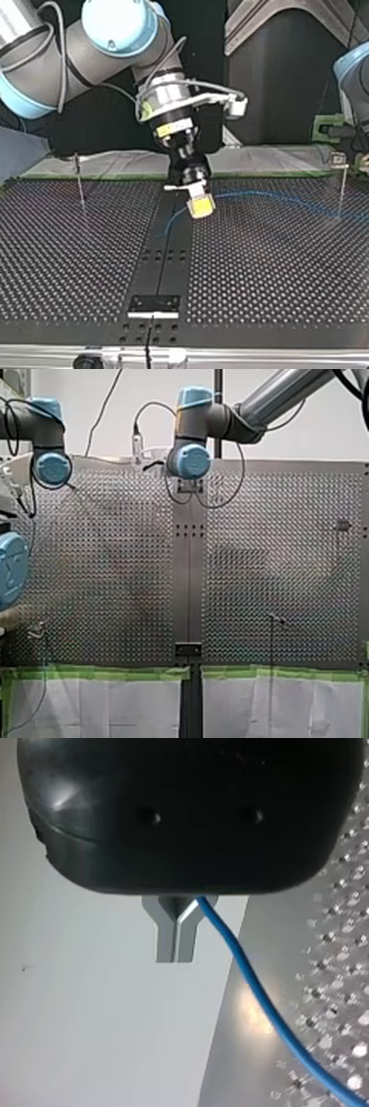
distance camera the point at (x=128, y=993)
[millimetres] 1173
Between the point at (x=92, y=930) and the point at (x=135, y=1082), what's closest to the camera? point at (x=135, y=1082)
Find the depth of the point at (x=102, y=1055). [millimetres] 1142
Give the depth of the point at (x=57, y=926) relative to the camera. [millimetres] 1349
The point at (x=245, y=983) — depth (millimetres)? 336
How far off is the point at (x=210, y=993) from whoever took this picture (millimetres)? 1090
